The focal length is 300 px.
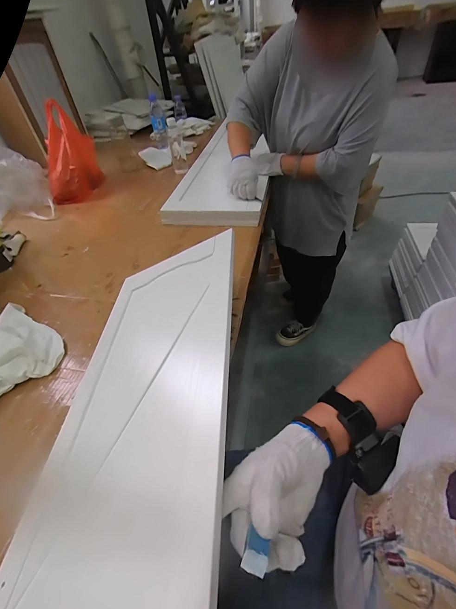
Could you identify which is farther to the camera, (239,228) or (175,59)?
(175,59)

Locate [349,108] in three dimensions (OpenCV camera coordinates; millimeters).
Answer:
(344, -553, 827)

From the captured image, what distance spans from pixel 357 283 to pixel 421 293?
48.5 cm

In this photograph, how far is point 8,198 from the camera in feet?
3.493

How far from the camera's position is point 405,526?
22.9 cm

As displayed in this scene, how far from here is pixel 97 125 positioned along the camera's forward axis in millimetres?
1801

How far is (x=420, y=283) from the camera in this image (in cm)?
137.9

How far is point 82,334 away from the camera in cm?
63.1

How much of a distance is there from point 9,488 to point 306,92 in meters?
1.091

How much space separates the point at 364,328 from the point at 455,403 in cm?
144.7

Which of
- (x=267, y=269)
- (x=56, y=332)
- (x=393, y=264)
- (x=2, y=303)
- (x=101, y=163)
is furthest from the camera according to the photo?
(x=267, y=269)

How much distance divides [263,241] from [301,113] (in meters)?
1.032

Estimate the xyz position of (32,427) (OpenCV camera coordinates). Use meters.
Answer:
(-0.324, 0.204, 0.494)

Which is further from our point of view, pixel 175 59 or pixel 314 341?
pixel 175 59

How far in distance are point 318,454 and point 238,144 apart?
99.5 cm

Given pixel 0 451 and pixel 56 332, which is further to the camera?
pixel 56 332

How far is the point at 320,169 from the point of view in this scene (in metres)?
0.947

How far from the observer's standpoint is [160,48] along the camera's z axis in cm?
202.7

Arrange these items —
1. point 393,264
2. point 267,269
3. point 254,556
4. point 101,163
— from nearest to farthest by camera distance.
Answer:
point 254,556 → point 101,163 → point 393,264 → point 267,269

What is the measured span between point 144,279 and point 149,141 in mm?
1374

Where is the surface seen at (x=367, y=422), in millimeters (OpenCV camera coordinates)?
(159, 134, 335)

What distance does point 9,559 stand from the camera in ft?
1.170

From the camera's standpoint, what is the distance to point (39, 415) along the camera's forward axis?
0.508 metres
